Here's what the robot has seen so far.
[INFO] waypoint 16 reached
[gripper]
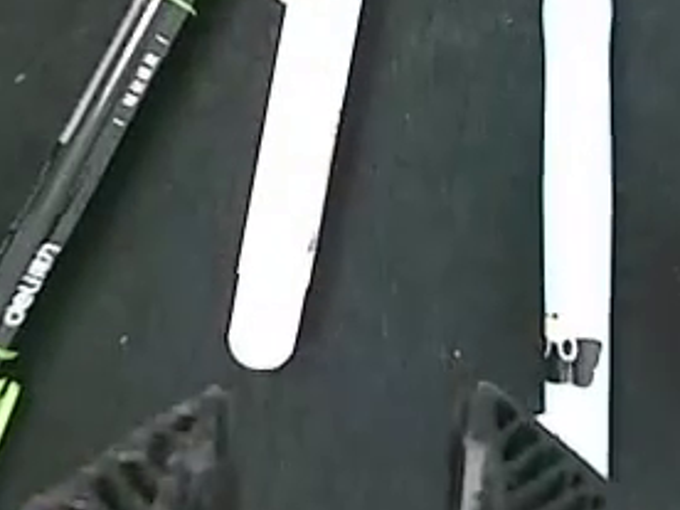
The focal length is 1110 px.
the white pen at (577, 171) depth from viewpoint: 7.8 inches
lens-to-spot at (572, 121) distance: 7.8 inches
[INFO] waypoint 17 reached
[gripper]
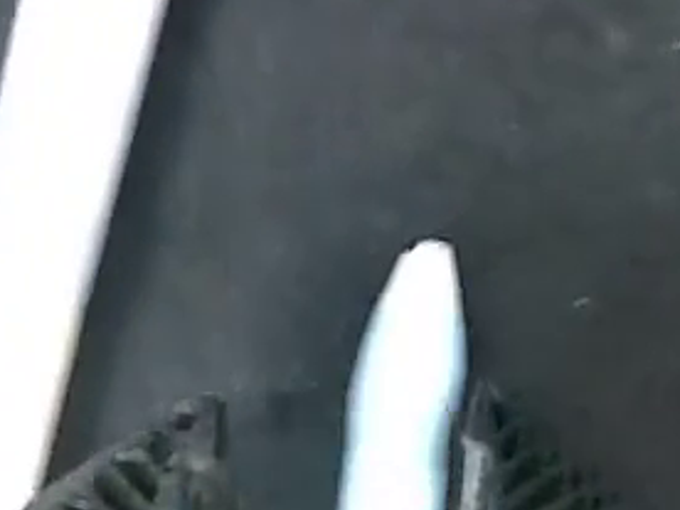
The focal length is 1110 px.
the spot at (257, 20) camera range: 4.7 inches
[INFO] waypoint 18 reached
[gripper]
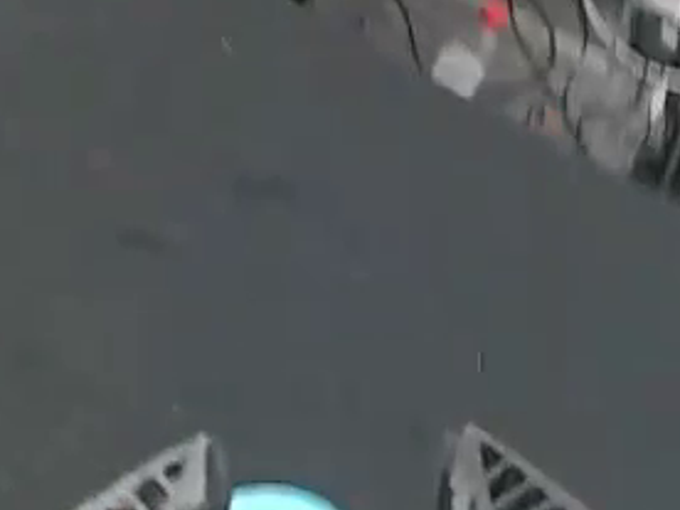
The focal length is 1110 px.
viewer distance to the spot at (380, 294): 14.9 inches
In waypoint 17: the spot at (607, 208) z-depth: 4.9 inches
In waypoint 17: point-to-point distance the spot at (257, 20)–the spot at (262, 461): 2.1 inches
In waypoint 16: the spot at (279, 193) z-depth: 7.7 inches
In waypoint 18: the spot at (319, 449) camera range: 13.4 inches
